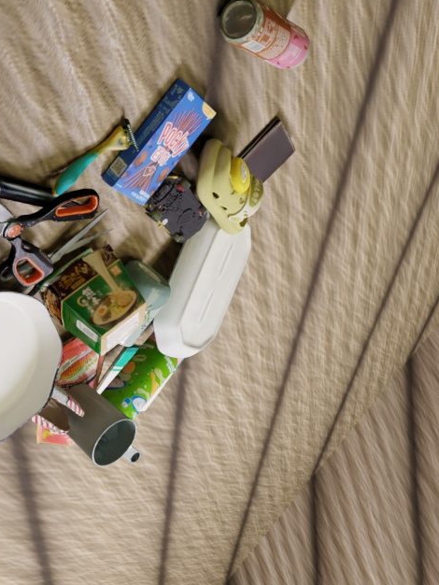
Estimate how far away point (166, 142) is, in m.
1.081
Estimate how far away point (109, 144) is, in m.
1.006
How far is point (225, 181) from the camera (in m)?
1.176
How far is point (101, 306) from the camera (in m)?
1.097
